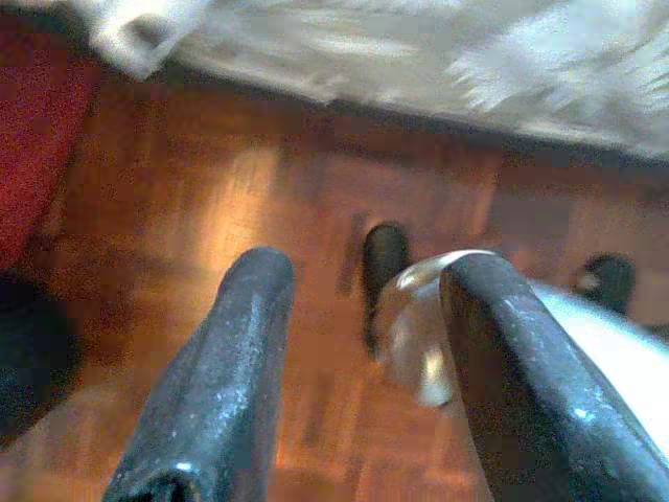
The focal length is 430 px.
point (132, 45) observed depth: 226 millimeters
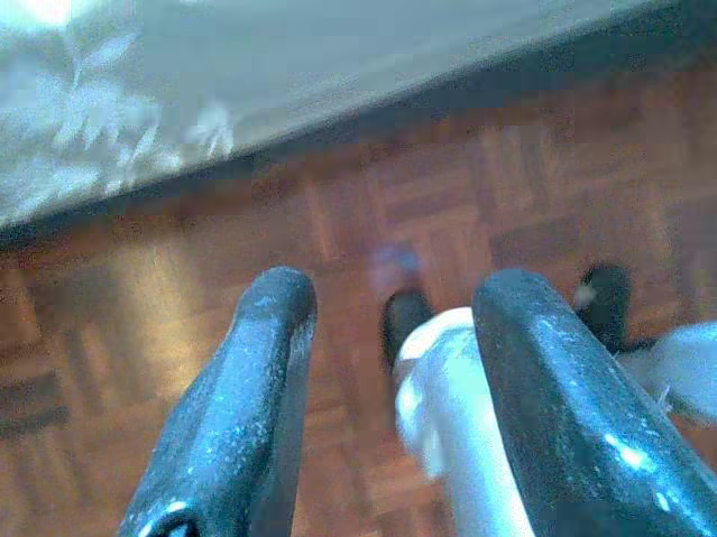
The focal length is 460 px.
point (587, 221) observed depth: 630 millimeters
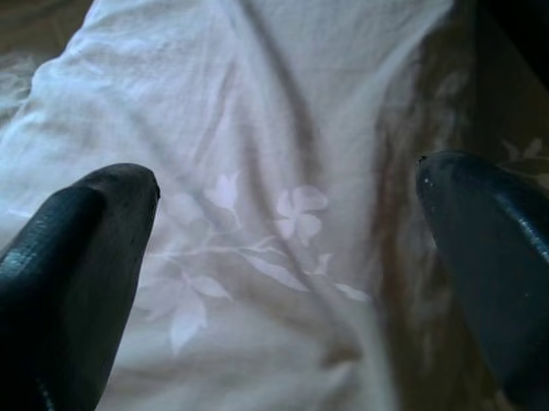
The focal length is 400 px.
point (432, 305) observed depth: 184 millimeters
